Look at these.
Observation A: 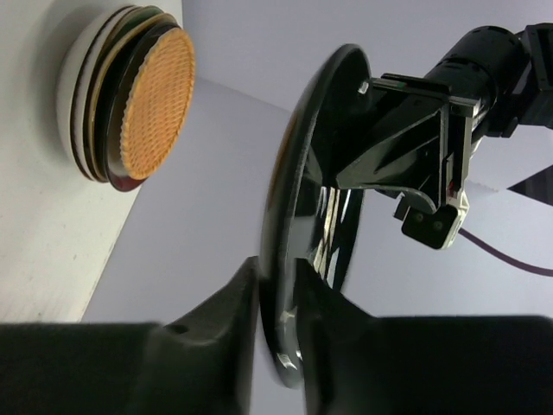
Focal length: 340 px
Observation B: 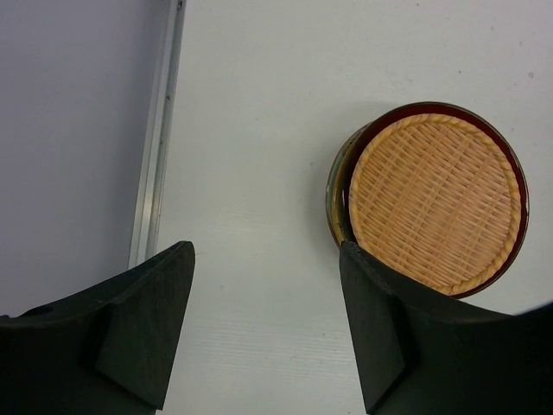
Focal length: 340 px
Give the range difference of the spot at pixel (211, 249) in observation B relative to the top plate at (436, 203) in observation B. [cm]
by 6.8 cm
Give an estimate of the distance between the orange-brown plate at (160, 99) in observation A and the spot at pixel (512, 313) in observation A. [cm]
91.5 cm or so.
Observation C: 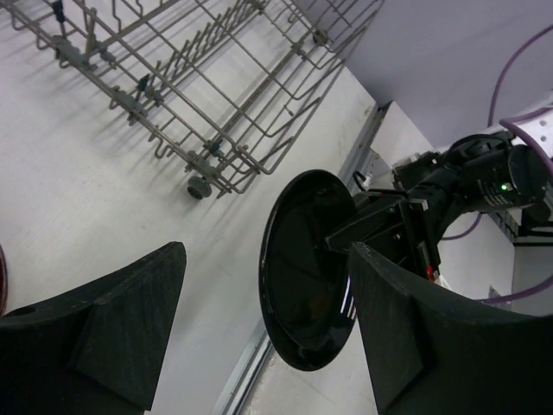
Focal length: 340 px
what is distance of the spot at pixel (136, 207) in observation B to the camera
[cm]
The camera is 40.0 cm from the spot at pixel (136, 207) in observation B.
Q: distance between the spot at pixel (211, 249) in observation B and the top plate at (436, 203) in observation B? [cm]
My estimate is 25.0 cm.
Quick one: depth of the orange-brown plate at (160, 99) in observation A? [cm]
Somewhere near 40.8 cm.
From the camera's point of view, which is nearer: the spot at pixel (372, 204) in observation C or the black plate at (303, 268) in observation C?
Closer: the black plate at (303, 268) in observation C
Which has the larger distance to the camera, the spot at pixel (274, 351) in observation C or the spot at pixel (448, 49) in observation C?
The spot at pixel (448, 49) in observation C sits farther back.
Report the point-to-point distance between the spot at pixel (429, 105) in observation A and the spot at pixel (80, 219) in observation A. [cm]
Straight line: 47.5 cm.
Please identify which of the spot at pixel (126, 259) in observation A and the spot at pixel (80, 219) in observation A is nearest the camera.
That would be the spot at pixel (80, 219) in observation A.
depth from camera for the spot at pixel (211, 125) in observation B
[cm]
Close to 41.7 cm.
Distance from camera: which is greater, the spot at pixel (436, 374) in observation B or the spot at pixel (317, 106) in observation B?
The spot at pixel (317, 106) in observation B, by depth.
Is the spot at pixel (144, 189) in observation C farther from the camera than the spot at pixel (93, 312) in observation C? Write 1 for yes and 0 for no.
1
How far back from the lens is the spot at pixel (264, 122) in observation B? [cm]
About 42.0 cm.
